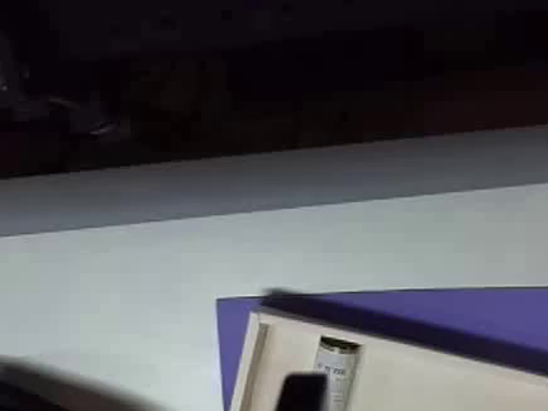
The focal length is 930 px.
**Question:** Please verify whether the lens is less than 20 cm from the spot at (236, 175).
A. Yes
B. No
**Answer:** B

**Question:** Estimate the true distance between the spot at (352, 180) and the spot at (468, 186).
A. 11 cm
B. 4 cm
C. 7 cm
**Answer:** C

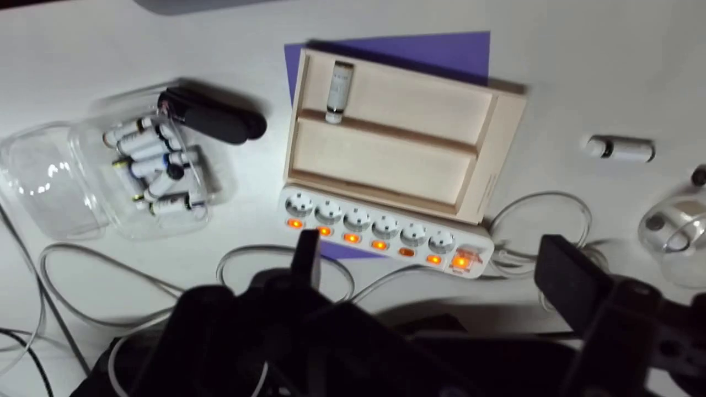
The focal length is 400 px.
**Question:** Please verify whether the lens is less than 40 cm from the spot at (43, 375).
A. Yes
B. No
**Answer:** B

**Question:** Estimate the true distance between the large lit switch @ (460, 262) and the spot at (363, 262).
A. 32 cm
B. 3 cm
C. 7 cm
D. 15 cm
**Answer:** D

